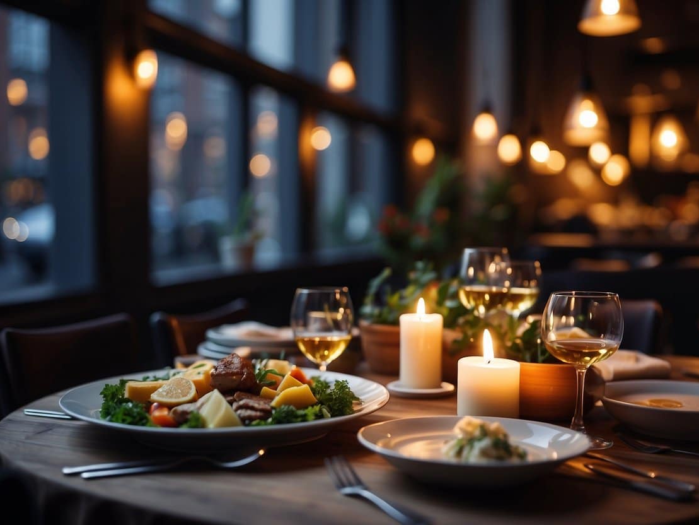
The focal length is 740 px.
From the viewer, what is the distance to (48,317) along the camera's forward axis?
318cm

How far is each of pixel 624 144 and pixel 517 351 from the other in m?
10.8

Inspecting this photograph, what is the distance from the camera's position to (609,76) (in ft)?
36.1

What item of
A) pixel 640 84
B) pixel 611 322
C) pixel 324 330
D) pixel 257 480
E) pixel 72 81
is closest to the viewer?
pixel 257 480

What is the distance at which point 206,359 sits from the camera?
1739 mm

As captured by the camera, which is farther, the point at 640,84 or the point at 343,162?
the point at 640,84

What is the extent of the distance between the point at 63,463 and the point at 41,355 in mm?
776

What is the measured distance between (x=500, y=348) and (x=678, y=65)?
10522 mm

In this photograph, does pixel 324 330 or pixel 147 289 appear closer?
pixel 324 330

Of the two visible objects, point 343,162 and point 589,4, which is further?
point 343,162

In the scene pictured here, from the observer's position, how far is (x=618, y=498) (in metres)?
0.94

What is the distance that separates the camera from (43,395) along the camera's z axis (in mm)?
1734

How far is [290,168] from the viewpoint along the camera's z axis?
18.7 ft

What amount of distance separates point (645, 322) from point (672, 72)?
962 cm

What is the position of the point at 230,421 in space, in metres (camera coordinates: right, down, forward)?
(-0.17, 0.23, 1.06)

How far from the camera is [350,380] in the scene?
141 cm

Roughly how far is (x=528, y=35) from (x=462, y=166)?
175 cm

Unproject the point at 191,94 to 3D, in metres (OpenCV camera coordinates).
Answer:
(-0.99, -1.05, 4.65)

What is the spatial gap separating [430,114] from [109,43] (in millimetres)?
5735

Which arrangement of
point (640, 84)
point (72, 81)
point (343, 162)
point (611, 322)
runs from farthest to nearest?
point (640, 84) → point (343, 162) → point (72, 81) → point (611, 322)

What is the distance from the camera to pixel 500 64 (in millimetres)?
10743

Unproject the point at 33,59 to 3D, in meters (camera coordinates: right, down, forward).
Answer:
(-1.50, -0.96, 3.51)

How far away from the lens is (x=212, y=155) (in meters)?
4.97
